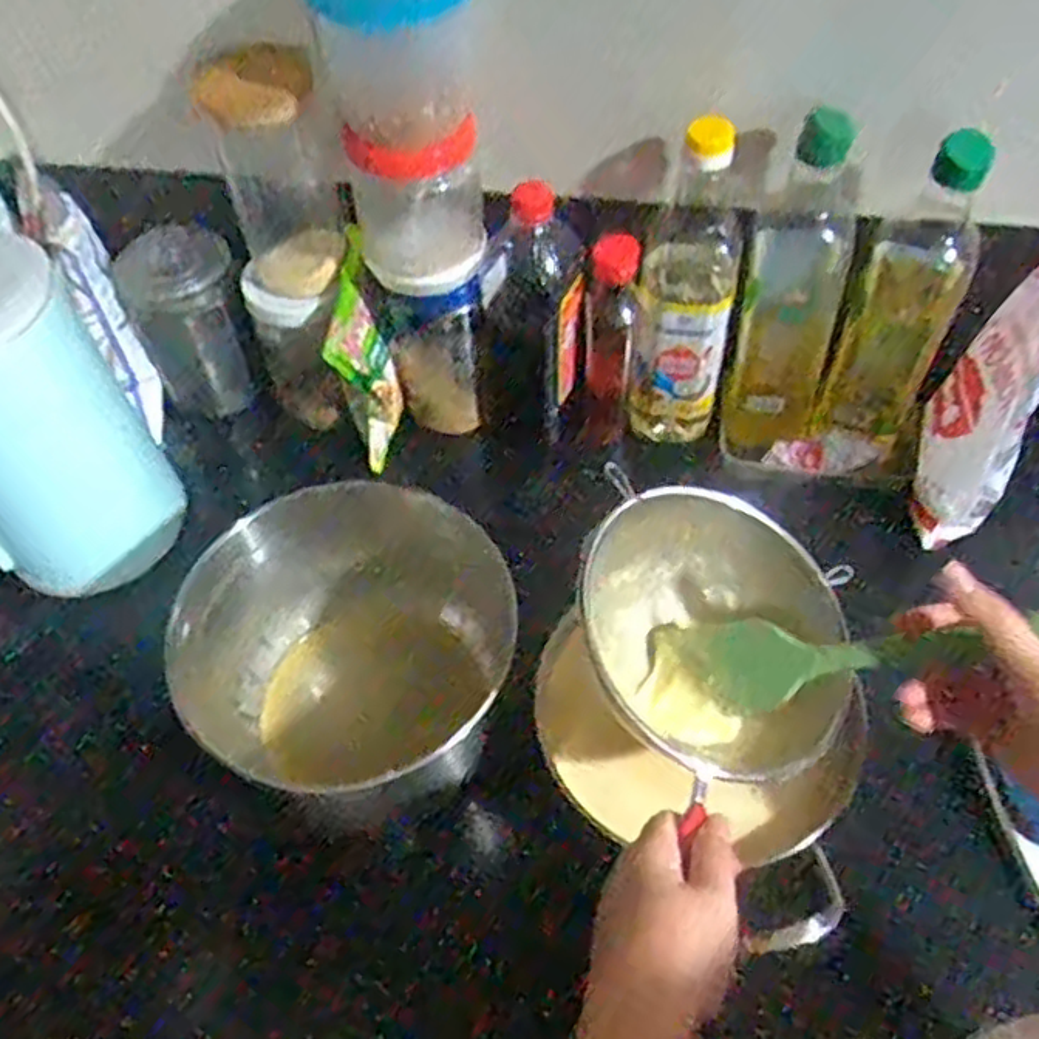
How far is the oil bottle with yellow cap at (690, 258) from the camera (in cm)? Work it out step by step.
Edges: (718, 114), (660, 443)
Real size ≈ 26.9 cm
Size in the image = sqrt((718 - 660)^2 + (443 - 114)^2) = 334 px
Focal length ≈ 920 px
Depth = focal length * real size / size in the image = 920 * 26.9 / 334 = 74.1 cm
